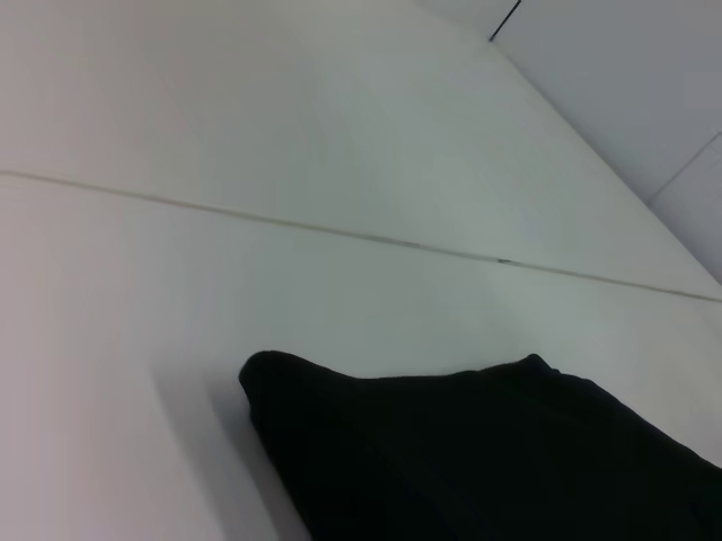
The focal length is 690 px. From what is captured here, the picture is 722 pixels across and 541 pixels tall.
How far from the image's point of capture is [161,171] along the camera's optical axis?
13.87 inches

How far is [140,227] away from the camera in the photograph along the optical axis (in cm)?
31.3

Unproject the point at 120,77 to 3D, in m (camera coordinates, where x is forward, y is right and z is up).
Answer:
(0.395, -0.133, 0.113)

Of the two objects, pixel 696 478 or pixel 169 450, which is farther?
pixel 696 478

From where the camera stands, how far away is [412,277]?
0.425 m

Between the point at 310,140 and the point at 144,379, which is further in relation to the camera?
the point at 310,140

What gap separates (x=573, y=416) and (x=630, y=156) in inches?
26.32

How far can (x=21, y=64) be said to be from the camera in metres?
0.349

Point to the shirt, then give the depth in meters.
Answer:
[473,452], 0.312 meters

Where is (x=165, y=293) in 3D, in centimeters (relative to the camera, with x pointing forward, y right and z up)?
(29.1, -7.9, -0.8)

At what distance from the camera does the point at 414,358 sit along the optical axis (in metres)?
0.363

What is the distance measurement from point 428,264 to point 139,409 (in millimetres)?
247

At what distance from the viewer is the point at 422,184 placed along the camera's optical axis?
1.777 ft

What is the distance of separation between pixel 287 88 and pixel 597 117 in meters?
0.621

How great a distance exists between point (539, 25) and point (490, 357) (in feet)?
2.686

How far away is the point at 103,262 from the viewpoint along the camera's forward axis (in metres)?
0.283

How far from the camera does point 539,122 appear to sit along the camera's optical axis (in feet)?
3.037

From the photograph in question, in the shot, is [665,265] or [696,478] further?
[665,265]
